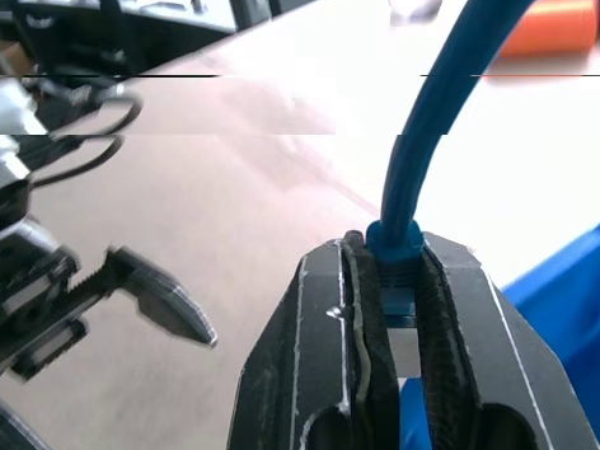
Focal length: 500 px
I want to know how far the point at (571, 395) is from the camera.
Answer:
0.060 m.
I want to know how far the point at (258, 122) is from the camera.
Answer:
0.515 m.
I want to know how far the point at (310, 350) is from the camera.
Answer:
0.065 m.
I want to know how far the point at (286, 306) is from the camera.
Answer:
0.073 m.
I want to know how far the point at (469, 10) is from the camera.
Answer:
0.063 m.
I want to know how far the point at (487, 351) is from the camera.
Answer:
0.064 m.
